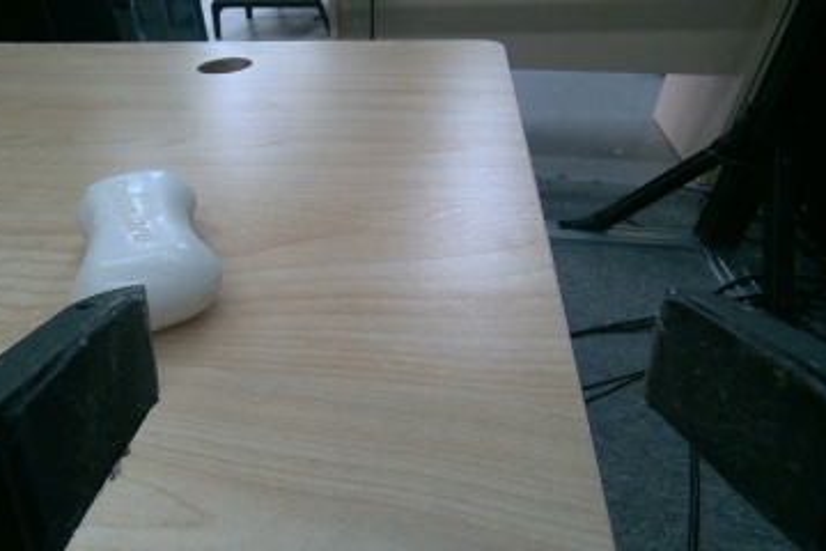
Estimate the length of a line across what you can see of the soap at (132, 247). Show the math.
Physical size ≈ 4.6 cm
Edge pixels: (87, 244), (213, 254)
Size in the image = √((213 - 87)² + (254 - 244)²) = 126 px
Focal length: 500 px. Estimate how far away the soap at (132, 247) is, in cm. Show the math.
Depth = focal length · physical size / size in the image = 500 · 4.6 / 126 = 18.3 cm
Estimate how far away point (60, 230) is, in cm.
24.3
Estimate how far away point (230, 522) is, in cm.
12.7
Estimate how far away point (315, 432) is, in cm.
14.6
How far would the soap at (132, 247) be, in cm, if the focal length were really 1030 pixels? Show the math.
Depth = focal length · physical size / size in the image = 1030 · 4.6 / 126 = 37.6 cm
